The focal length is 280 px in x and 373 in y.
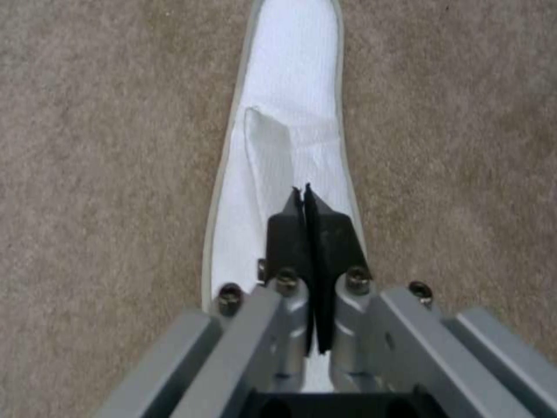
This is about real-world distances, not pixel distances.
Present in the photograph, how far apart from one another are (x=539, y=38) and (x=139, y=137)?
1.283ft

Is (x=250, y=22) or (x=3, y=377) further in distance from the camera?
(x=250, y=22)

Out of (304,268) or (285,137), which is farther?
(285,137)

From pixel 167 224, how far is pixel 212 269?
2.05 inches

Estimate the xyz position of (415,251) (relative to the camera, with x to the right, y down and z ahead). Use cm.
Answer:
(10.3, 2.4, 21.2)

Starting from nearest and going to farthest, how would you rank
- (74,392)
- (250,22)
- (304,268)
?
(304,268), (74,392), (250,22)

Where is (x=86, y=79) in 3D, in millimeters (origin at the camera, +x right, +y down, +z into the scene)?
(-172, -86, 249)

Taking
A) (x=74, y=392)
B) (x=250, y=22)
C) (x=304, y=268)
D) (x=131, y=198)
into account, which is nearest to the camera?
(x=304, y=268)

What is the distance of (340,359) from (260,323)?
1.45 inches

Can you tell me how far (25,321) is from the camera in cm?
18.7

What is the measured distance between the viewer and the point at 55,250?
20.2 cm

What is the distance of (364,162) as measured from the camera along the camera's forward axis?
234 mm

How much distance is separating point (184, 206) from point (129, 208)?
0.042 metres

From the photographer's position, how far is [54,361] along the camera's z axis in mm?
181

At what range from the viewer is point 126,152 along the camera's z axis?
22.9cm

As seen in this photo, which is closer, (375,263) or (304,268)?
(304,268)

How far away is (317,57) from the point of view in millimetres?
231

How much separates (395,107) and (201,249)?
190 millimetres

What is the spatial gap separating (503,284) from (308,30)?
212 mm

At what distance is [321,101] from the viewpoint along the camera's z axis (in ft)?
0.721

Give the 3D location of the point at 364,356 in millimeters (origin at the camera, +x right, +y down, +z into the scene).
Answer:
(27, 36, 91)

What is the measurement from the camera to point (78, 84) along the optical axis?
0.809ft

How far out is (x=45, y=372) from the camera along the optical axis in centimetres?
17.9
